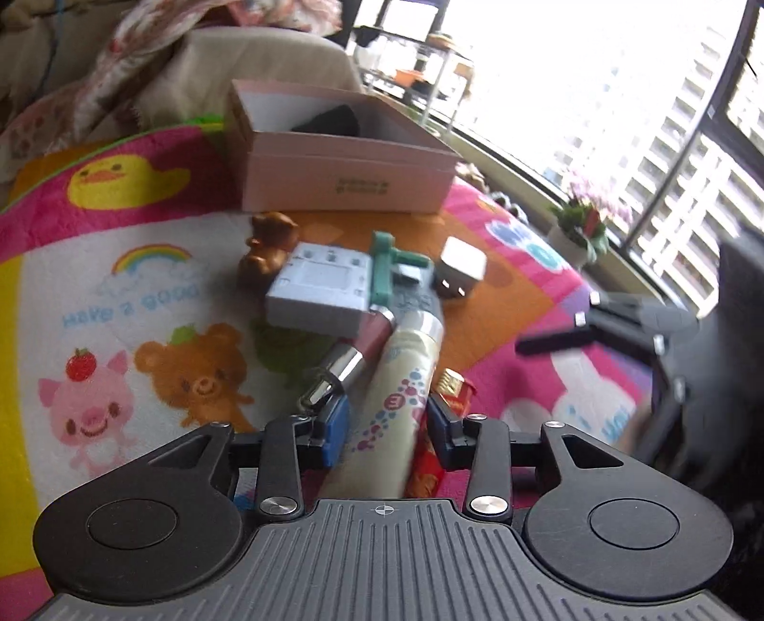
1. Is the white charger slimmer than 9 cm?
Yep
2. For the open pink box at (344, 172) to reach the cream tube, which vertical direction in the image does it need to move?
down
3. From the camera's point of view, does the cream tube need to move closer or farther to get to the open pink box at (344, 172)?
farther
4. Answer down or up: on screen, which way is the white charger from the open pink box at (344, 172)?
down
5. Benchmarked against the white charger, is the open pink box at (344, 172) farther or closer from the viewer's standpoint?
farther
